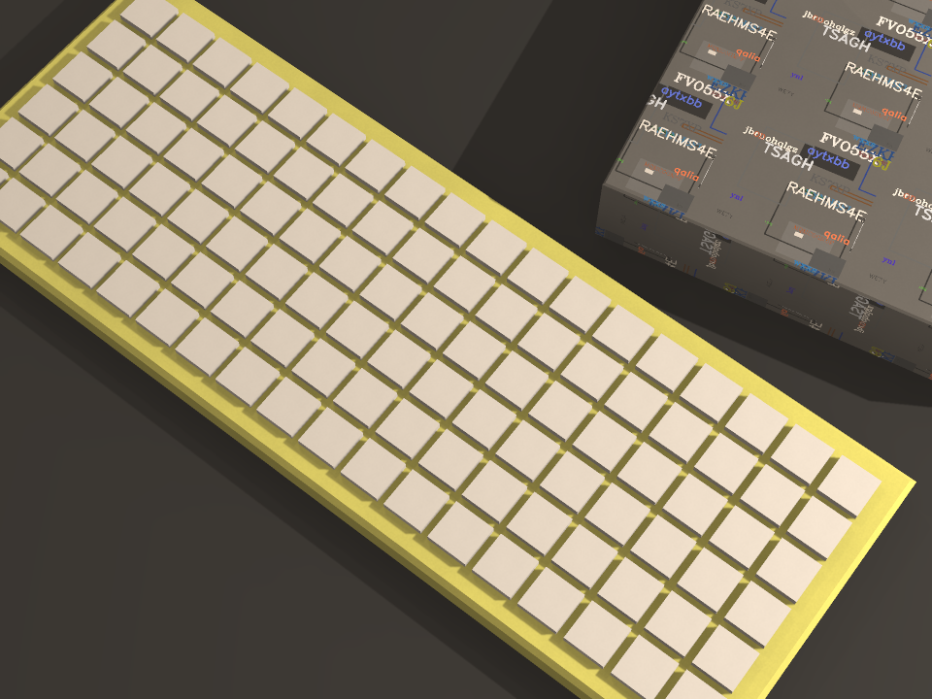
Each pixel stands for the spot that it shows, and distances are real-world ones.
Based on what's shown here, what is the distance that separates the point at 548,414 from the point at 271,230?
12.4 cm

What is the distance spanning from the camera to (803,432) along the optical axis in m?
0.580

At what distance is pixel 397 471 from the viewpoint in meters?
0.573

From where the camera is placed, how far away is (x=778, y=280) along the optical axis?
0.598 metres

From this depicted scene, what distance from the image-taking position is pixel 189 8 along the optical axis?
659 millimetres

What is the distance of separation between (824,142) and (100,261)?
10.51 inches

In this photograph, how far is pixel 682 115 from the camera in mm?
611

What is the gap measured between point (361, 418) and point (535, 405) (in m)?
0.061

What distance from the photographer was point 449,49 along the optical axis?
668 millimetres

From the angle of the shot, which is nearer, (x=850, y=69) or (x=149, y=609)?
(x=149, y=609)

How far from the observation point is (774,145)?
60.6 cm

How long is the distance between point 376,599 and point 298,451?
0.189 feet

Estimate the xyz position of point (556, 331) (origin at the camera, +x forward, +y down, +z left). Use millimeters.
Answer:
(596, -6, -32)

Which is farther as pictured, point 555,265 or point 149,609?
point 555,265

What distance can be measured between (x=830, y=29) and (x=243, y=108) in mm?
224

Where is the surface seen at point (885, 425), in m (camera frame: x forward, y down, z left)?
(0.600, 0.027, -0.151)

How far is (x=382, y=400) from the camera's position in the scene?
0.584 metres

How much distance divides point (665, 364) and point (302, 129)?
16.5cm

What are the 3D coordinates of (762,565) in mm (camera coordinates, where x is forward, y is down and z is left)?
(559, 72, -99)

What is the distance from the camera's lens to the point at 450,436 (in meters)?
0.579
